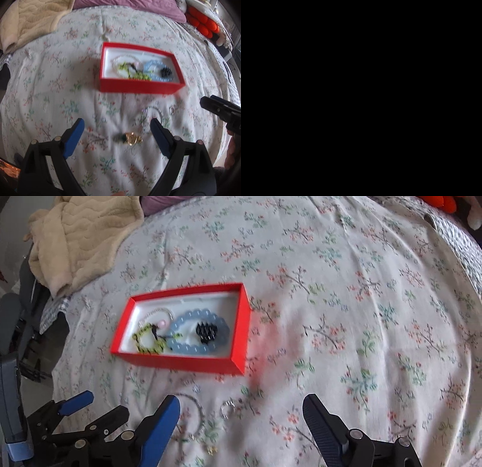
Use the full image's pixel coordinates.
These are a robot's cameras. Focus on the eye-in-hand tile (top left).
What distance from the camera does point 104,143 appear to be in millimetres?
154

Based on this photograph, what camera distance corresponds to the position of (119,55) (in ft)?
0.616

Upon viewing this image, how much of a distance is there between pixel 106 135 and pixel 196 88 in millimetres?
303

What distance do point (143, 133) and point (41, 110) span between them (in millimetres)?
232

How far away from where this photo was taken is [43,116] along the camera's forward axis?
157 millimetres

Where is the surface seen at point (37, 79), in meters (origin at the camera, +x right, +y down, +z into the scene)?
(-0.227, -0.044, 0.192)

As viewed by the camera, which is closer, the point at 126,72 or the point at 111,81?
the point at 111,81

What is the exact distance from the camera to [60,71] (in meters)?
0.198

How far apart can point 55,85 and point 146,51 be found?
0.745 feet

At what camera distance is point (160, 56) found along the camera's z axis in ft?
0.649

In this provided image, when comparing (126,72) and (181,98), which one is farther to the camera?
(181,98)

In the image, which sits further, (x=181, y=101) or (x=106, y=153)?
(x=181, y=101)

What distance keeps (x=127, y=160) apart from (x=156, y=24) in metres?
0.475

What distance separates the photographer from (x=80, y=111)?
0.168m

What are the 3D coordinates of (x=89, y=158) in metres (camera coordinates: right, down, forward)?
(-0.051, 0.118, 0.137)

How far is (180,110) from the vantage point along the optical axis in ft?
0.623

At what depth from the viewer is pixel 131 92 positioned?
19.5cm
